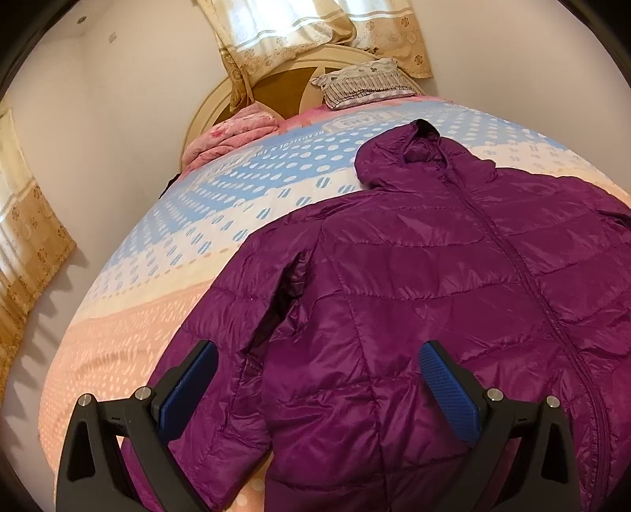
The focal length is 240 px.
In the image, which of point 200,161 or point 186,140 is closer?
point 200,161

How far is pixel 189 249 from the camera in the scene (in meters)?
0.408

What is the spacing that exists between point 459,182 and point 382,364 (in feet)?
0.926

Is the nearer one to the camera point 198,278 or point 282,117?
point 198,278

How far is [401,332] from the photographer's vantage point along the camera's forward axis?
0.144 m

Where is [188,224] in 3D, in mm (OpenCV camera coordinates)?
(-304, -109, 509)

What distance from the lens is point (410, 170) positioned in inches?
12.90

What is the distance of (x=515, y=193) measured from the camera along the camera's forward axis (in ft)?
0.738

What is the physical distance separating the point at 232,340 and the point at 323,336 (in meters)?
0.096

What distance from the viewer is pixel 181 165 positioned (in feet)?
5.250

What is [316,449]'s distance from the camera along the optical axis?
0.107 m

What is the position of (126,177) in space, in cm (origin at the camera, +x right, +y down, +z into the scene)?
(-162.7, -78.7, 147.1)

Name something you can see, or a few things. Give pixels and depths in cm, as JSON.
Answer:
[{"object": "headboard", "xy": [276, 84], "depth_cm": 125.9}, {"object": "bed", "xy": [166, 252], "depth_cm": 44.1}]

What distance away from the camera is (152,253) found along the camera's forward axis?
477mm

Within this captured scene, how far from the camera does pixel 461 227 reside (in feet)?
0.690

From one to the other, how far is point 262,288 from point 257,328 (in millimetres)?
35

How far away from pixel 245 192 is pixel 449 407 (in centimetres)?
55.6
